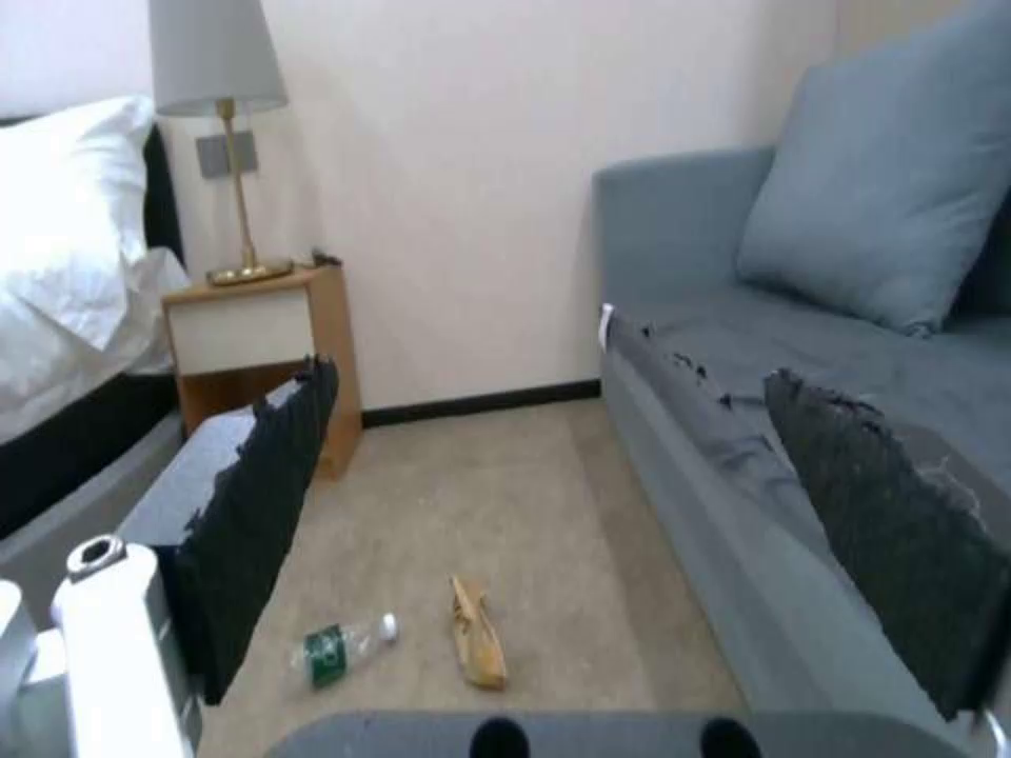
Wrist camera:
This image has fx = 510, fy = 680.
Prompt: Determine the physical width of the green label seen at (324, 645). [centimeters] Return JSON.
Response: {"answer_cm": 6.1}

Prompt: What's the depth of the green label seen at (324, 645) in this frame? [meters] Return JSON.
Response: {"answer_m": 0.830}

